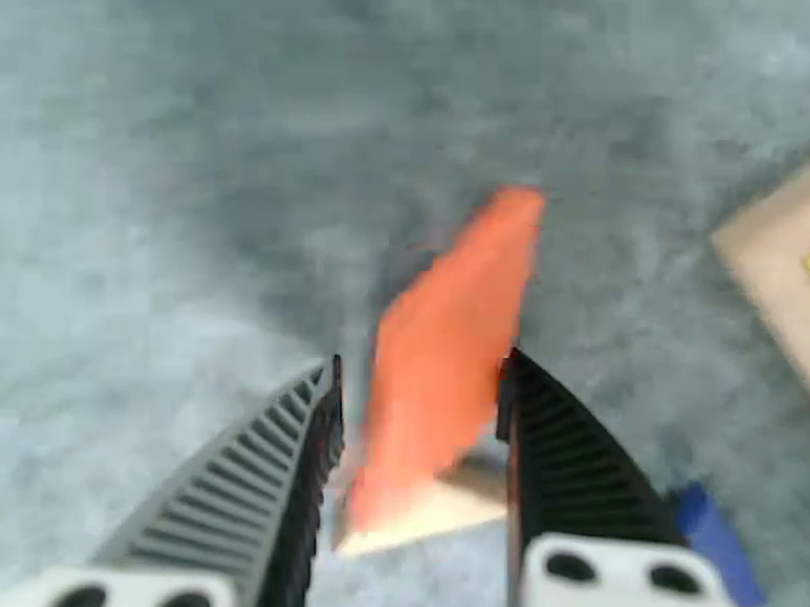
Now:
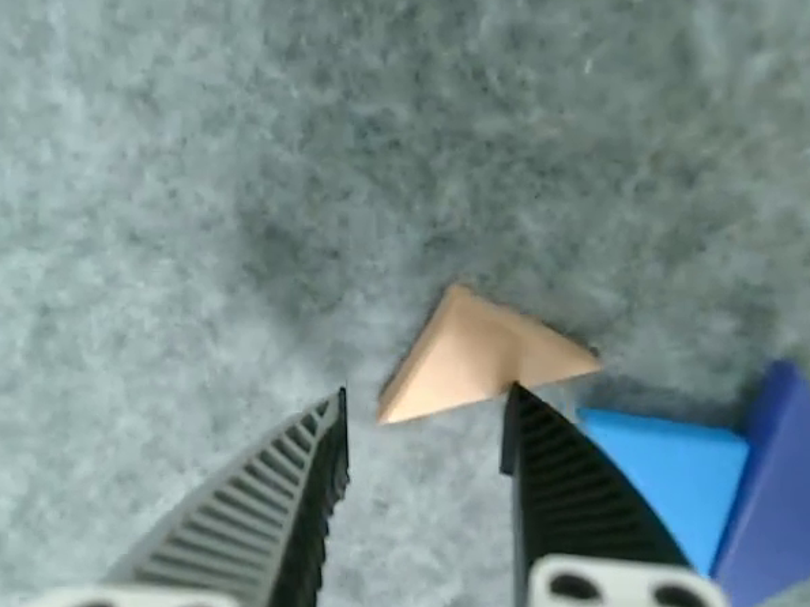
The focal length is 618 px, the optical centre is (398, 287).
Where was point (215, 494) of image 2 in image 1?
on the gripper
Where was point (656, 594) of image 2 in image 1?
on the gripper
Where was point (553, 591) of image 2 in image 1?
on the gripper
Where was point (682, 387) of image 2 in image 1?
hidden
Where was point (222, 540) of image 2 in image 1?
on the gripper
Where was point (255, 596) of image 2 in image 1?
on the gripper
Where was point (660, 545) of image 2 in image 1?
on the gripper
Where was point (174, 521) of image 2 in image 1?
on the gripper
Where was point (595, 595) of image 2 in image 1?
on the gripper
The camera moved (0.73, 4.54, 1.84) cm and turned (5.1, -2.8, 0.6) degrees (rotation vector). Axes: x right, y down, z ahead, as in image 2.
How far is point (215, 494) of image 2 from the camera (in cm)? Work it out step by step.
In image 1: it moves with the camera, so can't triangulate
Depth ≈ 9.1 cm
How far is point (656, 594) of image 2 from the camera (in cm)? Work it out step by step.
In image 1: it moves with the camera, so can't triangulate
Depth ≈ 7.2 cm
